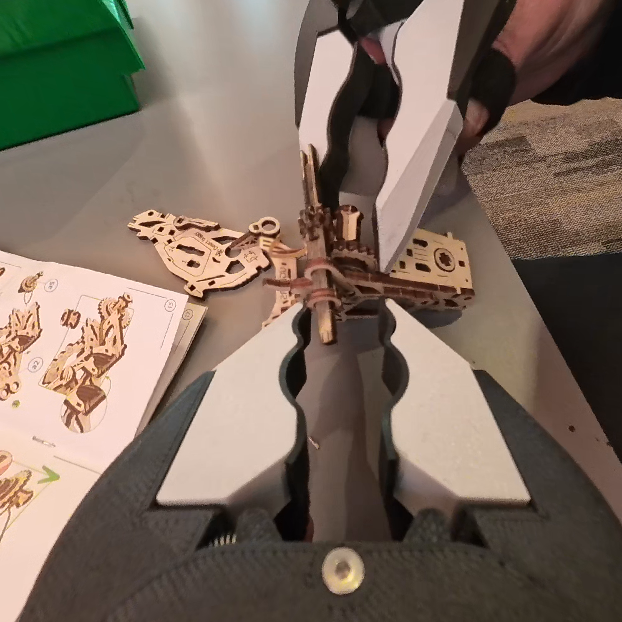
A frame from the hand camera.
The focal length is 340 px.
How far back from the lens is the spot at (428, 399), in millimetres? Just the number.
80

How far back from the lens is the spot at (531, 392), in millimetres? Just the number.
151

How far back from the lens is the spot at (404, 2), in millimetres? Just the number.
146

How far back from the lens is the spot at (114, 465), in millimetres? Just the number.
71

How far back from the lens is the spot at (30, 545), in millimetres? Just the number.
137

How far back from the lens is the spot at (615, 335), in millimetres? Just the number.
161

